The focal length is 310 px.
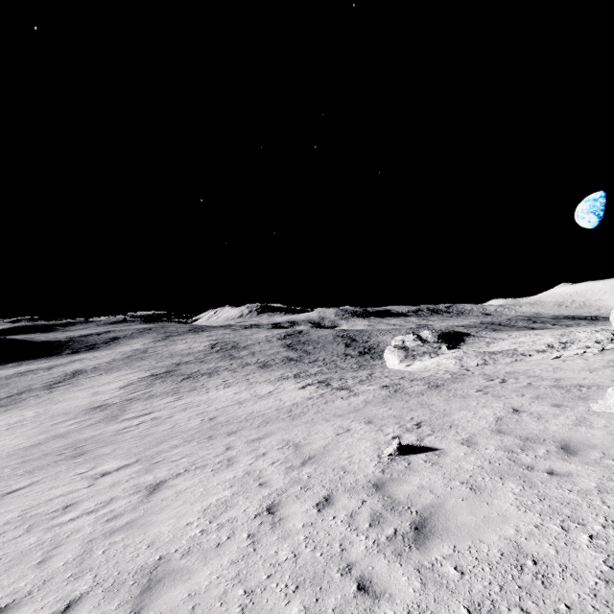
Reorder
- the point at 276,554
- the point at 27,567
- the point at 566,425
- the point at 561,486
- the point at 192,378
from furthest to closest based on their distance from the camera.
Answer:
the point at 192,378
the point at 566,425
the point at 27,567
the point at 561,486
the point at 276,554

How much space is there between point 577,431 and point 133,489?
11.3 m

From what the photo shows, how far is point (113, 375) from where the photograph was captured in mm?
54969

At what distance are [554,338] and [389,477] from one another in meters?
41.2

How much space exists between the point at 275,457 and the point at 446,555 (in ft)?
20.0

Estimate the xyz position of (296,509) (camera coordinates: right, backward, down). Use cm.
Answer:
(-19, -585, 386)

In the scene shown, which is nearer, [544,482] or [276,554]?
[276,554]

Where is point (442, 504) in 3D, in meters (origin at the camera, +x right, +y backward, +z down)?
(2.28, -5.16, 3.31)

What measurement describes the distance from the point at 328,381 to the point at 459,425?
21.6m

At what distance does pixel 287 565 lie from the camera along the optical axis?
432 centimetres

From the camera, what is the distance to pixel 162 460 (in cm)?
1071

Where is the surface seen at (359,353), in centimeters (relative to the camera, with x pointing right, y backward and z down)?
(1083, -6356, 963)

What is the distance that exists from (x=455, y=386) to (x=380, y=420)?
298 inches

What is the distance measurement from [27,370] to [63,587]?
8630 centimetres

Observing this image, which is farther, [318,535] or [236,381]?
[236,381]

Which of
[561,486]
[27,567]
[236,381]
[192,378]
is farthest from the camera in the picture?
[192,378]

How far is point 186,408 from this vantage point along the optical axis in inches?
931

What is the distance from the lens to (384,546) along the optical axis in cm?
434

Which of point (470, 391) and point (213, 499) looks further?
point (470, 391)

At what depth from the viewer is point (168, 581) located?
14.5 ft

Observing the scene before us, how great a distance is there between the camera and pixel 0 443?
73.5 ft

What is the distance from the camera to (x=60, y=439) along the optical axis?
61.8 ft

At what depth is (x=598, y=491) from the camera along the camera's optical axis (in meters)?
4.66
